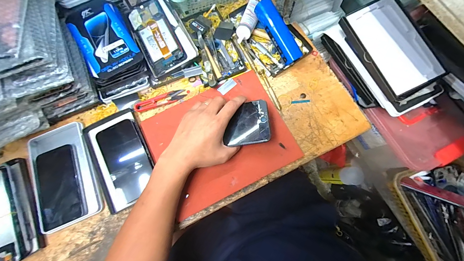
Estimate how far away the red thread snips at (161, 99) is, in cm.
42.2
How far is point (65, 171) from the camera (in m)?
0.368
